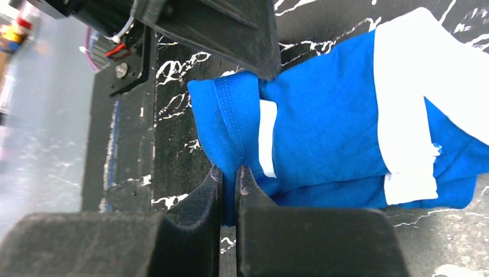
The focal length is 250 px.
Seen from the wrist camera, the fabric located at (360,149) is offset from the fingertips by 6.7 cm right.
